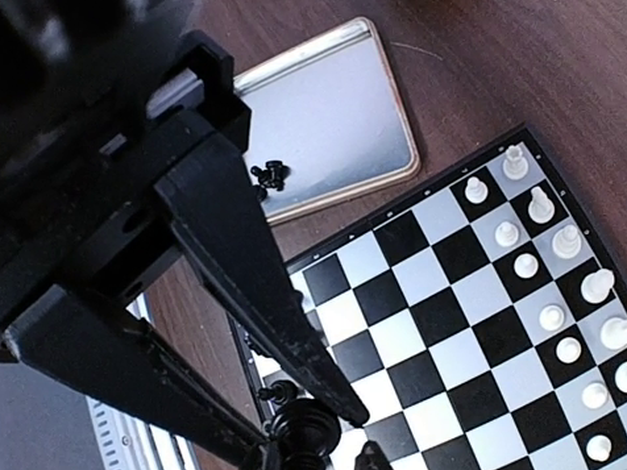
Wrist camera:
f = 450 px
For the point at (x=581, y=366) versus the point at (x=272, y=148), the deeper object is the point at (x=272, y=148).
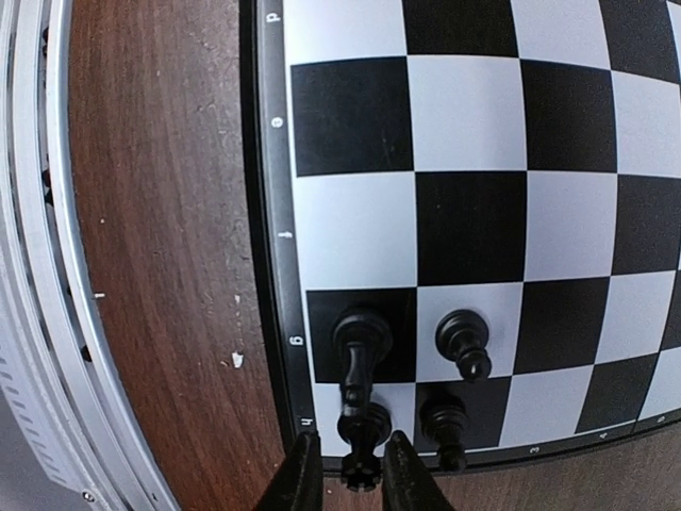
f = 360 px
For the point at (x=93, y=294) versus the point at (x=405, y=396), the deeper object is the point at (x=93, y=294).
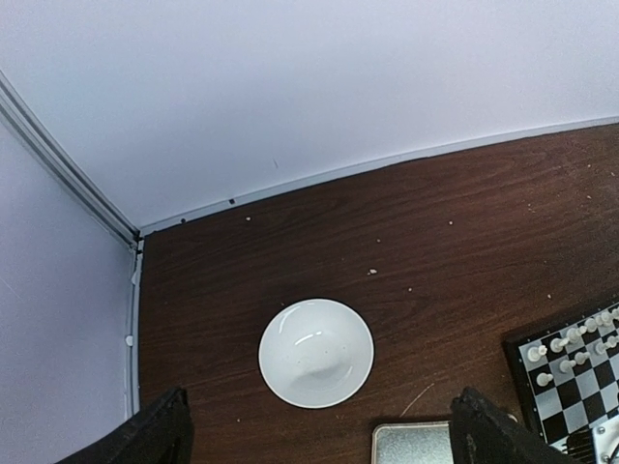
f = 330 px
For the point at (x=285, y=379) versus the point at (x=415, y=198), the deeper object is the point at (x=415, y=198).
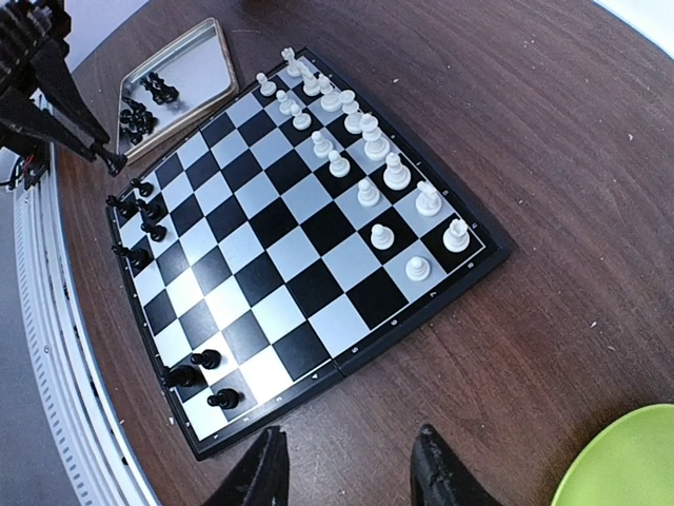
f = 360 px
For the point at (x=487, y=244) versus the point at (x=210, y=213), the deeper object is the point at (x=210, y=213).
